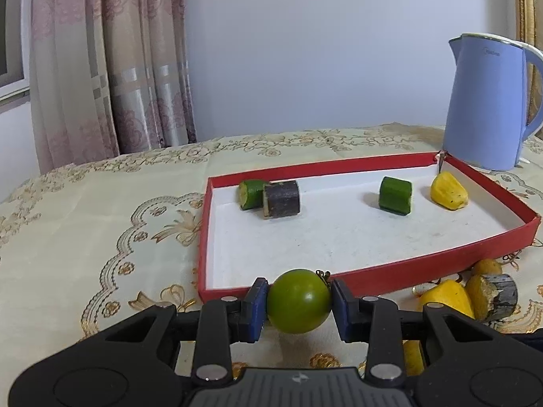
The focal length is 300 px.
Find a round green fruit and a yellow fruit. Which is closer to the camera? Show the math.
Round green fruit: pixel (298, 299), depth ≈ 13.1 cm
Yellow fruit: pixel (448, 192), depth ≈ 30.8 cm
Compare the depths: 13.1 < 30.8
Closer to the camera: round green fruit
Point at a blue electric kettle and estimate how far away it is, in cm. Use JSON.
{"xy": [488, 129], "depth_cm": 40.6}
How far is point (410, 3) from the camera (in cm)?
78.9
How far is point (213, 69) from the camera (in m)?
1.094
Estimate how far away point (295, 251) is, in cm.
25.6
